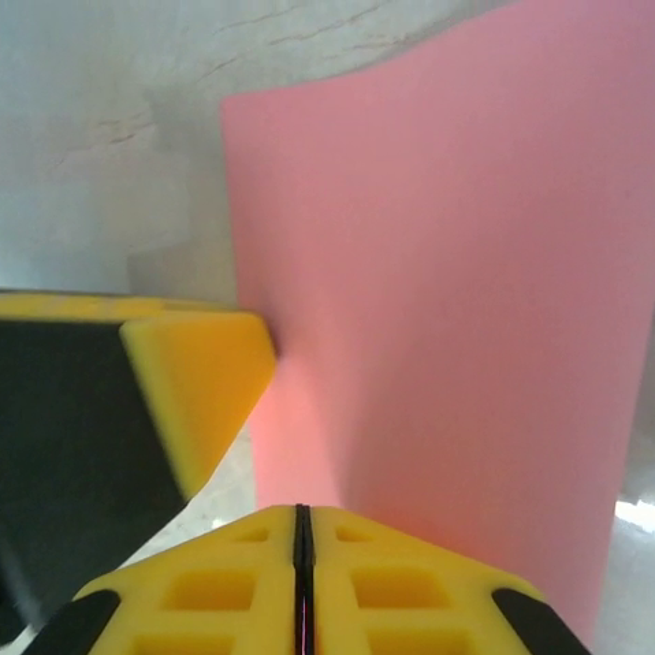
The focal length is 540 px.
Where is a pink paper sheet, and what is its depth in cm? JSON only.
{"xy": [453, 208], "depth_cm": 9.6}
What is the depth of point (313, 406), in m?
0.127
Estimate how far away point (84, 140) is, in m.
0.144
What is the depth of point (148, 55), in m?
0.124
